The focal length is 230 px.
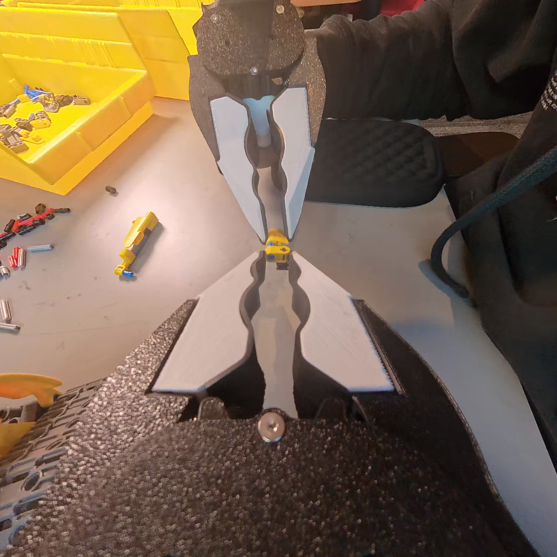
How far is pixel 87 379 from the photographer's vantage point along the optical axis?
0.181 meters

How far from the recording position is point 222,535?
0.126 feet

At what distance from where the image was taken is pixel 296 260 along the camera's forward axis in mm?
123

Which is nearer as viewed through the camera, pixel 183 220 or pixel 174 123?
pixel 183 220

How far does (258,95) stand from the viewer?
0.173 m

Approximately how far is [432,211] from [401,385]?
232mm

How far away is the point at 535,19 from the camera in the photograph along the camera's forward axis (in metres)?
0.181

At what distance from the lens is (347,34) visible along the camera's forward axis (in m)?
0.219

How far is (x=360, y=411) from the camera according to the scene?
6.0cm

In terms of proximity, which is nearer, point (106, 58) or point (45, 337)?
point (45, 337)

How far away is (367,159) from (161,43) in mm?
311

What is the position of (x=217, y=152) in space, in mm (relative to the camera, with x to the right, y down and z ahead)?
(-42, -87, 161)

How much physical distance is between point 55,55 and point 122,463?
55.0 centimetres

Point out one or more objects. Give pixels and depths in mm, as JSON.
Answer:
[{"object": "yellow bin", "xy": [75, 126], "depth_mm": 257}, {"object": "small yellow connector", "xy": [277, 251], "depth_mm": 144}, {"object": "grey table", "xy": [90, 301], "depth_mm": 214}]

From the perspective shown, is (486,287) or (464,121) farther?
(464,121)

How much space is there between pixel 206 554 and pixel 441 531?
3.9 centimetres

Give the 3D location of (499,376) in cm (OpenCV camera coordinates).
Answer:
(15.5, 6.9, 16.4)

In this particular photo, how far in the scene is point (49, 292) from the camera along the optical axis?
0.726 ft
